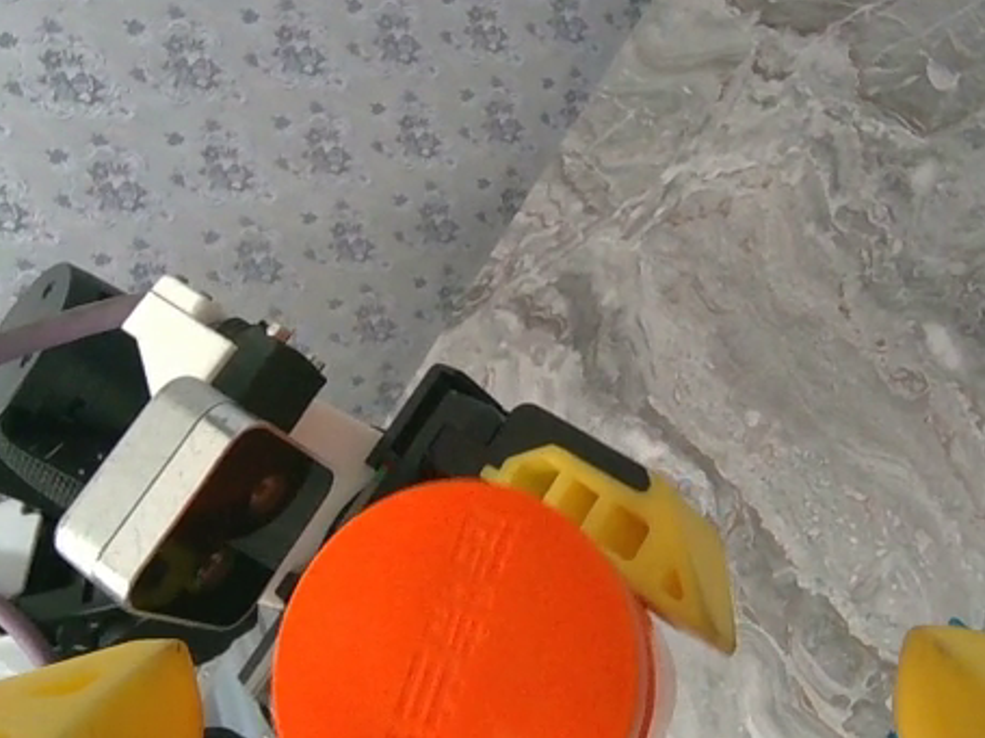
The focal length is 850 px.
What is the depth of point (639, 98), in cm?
72.3
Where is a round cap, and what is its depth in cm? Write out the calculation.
Location: (464, 667)
Endpoints: (273, 676), (650, 676)
Span in pixels = 650 − 273 = 377 px
Physical span ≈ 4.9 cm
Depth = focal length × physical span ÷ span in pixels = 850 × 4.9 ÷ 377 = 11.0 cm
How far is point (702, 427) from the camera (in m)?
0.529
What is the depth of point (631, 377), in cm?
59.2
